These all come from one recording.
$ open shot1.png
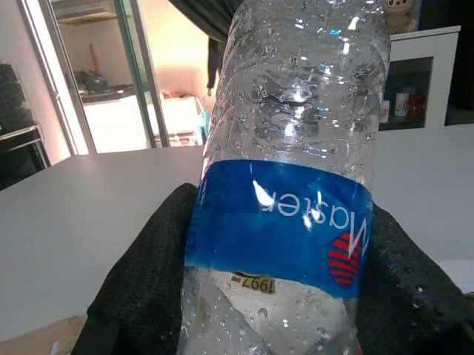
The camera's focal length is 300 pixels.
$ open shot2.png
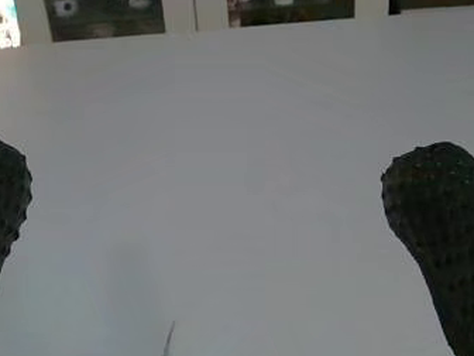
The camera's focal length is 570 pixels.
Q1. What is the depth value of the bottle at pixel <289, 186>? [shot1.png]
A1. 6.6 cm

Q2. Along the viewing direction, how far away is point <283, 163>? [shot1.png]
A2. 6.7 cm

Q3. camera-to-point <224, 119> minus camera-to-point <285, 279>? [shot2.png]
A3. 14.4 cm

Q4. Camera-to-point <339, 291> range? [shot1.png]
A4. 6.5 cm

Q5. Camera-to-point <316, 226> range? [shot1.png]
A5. 6.5 cm

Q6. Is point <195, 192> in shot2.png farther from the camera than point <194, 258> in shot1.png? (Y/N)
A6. Y

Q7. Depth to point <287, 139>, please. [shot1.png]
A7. 7.4 cm

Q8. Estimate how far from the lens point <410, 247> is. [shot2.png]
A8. 10.5 cm

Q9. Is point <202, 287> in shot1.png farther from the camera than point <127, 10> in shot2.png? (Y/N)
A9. N

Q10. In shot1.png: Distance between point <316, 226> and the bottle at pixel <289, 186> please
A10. 1.1 cm

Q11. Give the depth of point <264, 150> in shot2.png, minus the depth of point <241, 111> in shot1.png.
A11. 26.9 cm

